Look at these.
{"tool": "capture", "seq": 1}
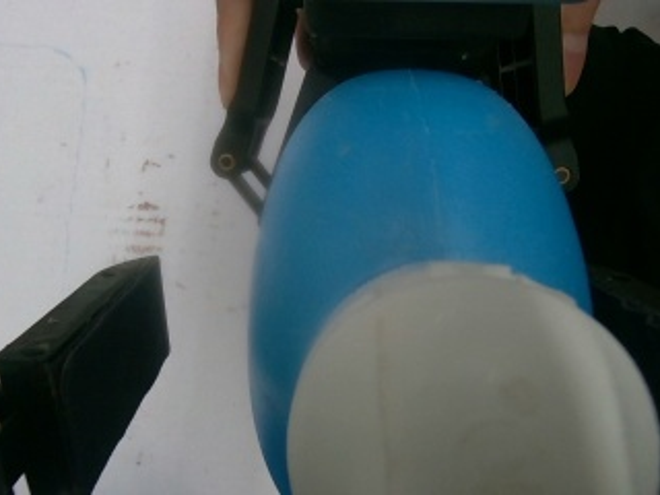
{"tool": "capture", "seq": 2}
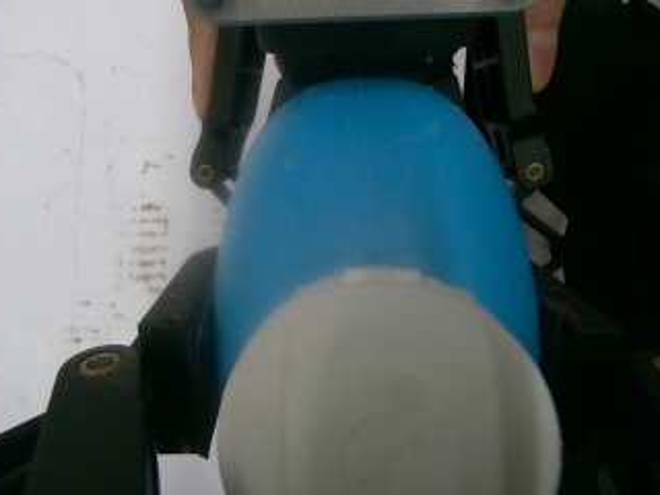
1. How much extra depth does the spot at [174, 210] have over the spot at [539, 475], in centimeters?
29.9 cm
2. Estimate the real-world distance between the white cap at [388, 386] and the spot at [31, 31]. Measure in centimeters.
43.5 cm
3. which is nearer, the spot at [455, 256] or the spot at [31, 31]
The spot at [455, 256]
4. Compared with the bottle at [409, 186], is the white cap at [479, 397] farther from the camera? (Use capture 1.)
Nope
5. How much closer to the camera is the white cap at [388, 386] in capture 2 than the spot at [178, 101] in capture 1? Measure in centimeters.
29.4 cm
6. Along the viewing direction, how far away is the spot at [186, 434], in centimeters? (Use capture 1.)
34.6 cm
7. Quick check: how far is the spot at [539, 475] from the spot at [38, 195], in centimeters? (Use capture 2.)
40.6 cm
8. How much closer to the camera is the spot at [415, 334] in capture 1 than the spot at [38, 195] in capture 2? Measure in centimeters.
30.4 cm
